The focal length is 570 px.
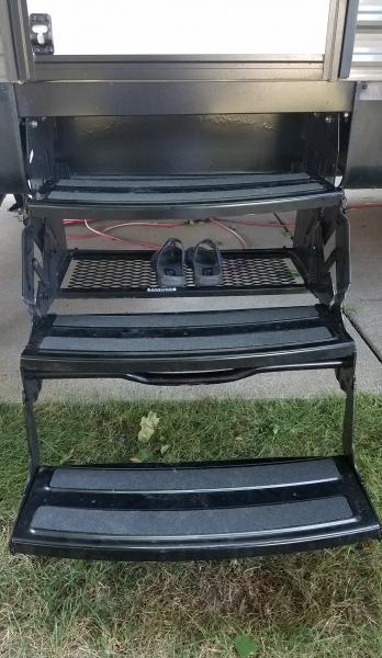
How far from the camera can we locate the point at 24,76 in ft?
5.97

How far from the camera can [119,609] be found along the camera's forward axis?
150 cm

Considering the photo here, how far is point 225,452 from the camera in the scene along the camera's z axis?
78.8 inches

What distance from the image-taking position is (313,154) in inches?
86.0

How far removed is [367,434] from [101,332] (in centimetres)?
105

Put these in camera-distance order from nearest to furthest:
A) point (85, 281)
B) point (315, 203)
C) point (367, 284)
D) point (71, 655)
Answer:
point (71, 655)
point (315, 203)
point (85, 281)
point (367, 284)

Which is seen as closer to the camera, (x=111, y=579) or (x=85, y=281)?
(x=111, y=579)

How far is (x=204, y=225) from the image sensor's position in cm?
429

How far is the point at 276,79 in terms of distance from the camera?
1.87 meters

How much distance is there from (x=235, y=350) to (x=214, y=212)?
43 cm

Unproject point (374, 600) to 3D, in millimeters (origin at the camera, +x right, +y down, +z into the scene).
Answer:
(487, 719, 1504)

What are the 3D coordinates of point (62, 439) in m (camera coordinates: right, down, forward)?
(-0.47, 0.40, 2.08)

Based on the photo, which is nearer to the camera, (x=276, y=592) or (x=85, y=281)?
(x=276, y=592)

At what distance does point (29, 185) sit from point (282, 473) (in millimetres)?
1258

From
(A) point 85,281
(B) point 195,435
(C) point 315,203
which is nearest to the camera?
(C) point 315,203

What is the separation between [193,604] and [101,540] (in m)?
0.34

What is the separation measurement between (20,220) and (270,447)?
309cm

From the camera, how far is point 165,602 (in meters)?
1.52

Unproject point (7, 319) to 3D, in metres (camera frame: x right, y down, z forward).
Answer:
(-0.95, -0.05, 2.94)

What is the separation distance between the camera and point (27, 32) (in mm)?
1779

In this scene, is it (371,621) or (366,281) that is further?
(366,281)

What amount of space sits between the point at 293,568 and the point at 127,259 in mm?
1582

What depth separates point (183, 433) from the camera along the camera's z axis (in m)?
2.08
